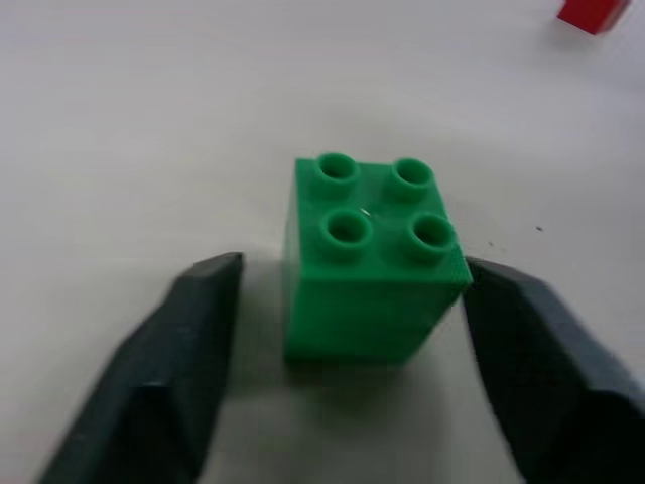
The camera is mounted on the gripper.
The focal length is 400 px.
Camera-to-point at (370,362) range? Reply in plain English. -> The picture puts the point at (370,362) at a depth of 9.2 cm.
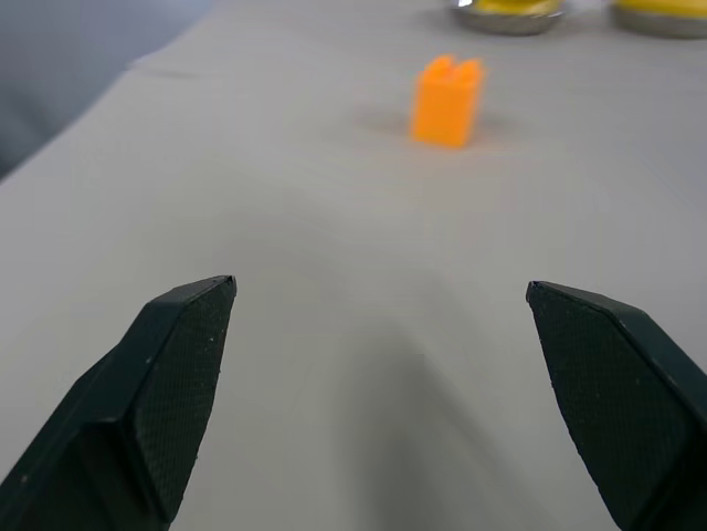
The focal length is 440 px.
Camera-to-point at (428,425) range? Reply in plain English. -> The picture puts the point at (428,425) at a depth of 11.8 cm.
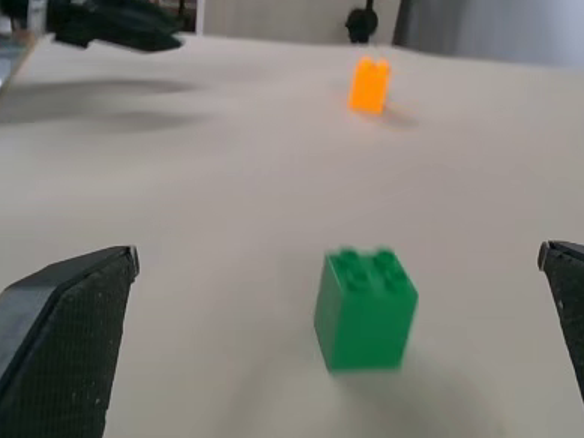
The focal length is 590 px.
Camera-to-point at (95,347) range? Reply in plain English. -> The picture puts the point at (95,347) at a depth of 8.5 cm.
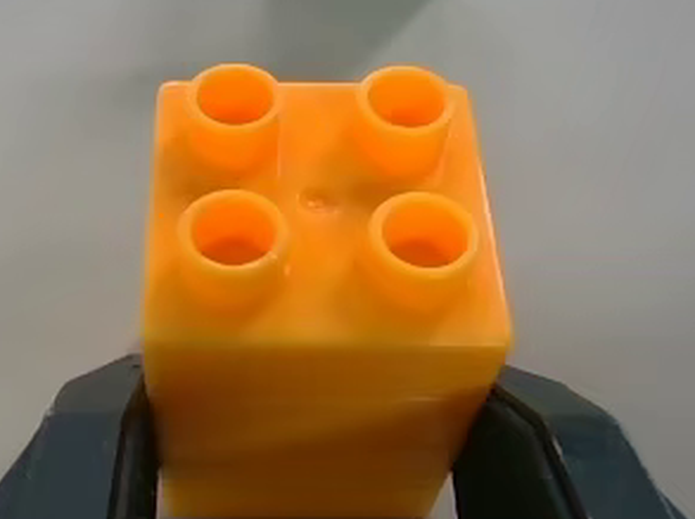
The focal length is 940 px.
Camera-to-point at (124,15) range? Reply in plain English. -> The picture puts the point at (124,15) at a depth of 15.5 cm.
